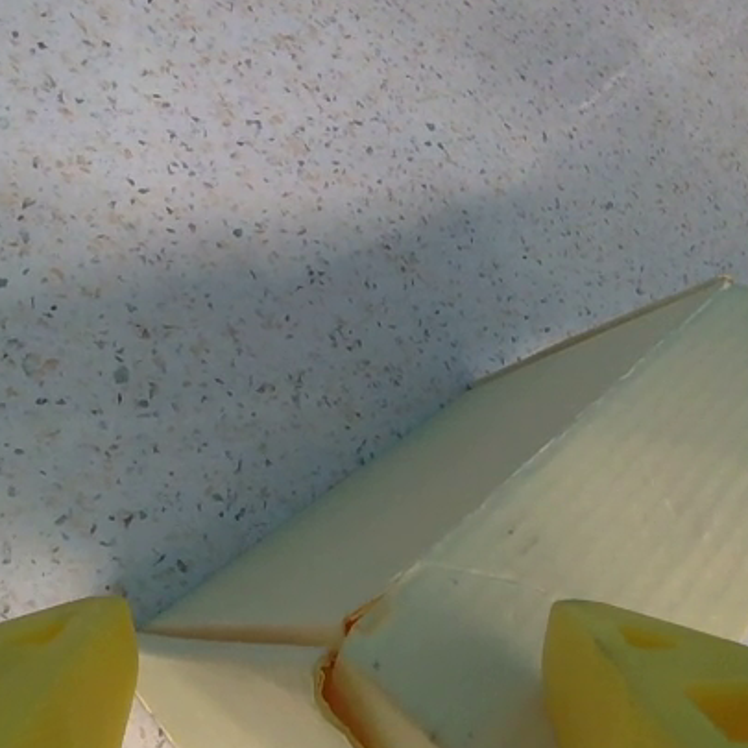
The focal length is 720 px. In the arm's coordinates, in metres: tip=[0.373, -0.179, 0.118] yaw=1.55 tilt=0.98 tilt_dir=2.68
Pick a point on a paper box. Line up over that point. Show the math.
Paper box: at (625, 484)
Spot straight below the gripper: (304, 637)
Gap right in the picture ≈ 0.057 m
Gap up in the picture ≈ 0.026 m
Picture right, in the arm's axes = (cos(yaw), sin(yaw)) = (cos(1.55), sin(1.55)) = (0.021, 1.000)
Picture up, in the arm's axes = (-sin(yaw), cos(yaw)) = (-1.000, 0.021)
Move = gap right × picture right + gap up × picture up = 0.057 × (0.021, 1.000) + 0.026 × (-1.000, 0.021) = (-0.025, 0.058) m
New position = tip + move = (0.373, -0.179) + (-0.025, 0.058) = (0.348, -0.121) m
Length of the move = √((-0.025)² + 0.058²) = 0.063 m
Lined up to begin with (within 0.02 m)? 0.063 ≥ 0.02, so no
